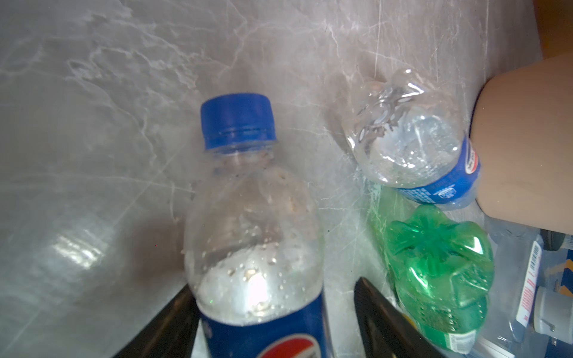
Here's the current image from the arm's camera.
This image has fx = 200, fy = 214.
Compared with the jaws, the green bottle is off to the right.
The green bottle appears at a camera distance of 12.5 centimeters.
